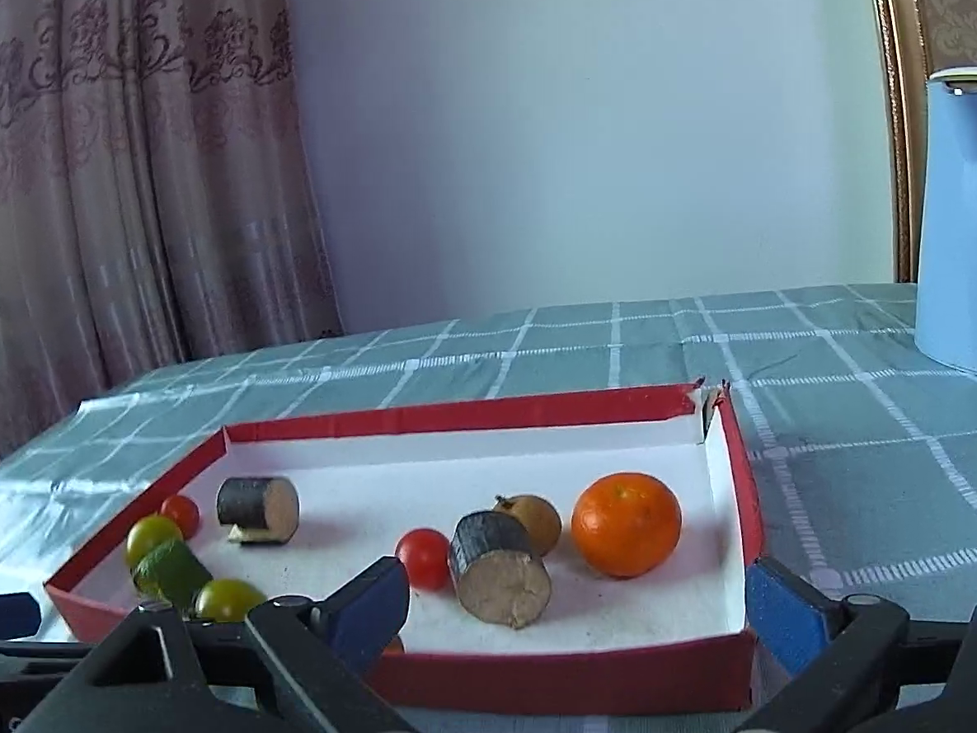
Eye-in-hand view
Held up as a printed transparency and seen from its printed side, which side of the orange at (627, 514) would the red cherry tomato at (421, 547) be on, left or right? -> left
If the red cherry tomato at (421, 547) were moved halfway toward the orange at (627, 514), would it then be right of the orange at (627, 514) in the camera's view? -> no
